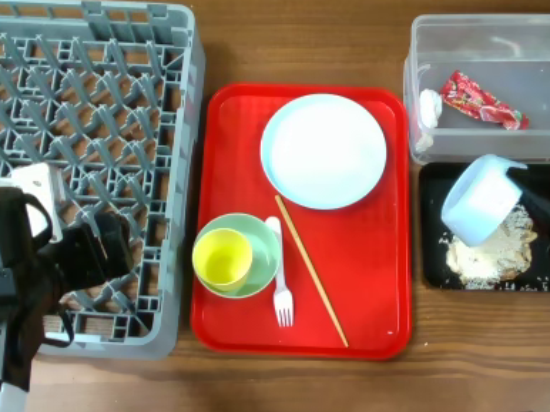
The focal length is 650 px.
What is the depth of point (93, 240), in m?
0.641
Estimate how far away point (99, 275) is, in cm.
64.8
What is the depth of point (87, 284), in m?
0.653
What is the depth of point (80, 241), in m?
0.638
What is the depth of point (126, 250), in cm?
66.3
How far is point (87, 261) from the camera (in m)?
0.644
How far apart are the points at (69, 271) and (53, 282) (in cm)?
3.4
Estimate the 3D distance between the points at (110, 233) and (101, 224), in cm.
1.2
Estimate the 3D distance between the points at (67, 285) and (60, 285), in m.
0.019
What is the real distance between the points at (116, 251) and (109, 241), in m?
0.012
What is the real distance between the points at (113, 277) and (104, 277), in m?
0.022
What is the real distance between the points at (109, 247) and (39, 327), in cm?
14.7
